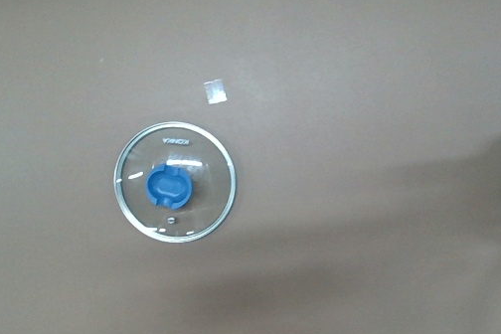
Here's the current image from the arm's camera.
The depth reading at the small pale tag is 535 mm.
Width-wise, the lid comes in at 173 mm.
